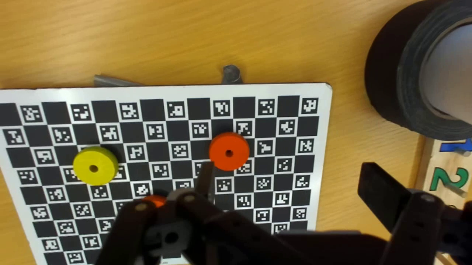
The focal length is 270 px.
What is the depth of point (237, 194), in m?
0.274
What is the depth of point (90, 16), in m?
0.227
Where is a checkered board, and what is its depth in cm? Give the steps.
Position in the image: (258, 90)
Edges: (4, 178), (322, 168)
Size in pixels = sqrt((322 - 4)^2 + (178 - 168)^2) = 318 px
Real size ≈ 29.8 cm
Distance = focal length * real size / size in pixels = 270 * 29.8 / 318 = 25.3 cm
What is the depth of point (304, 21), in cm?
24.1
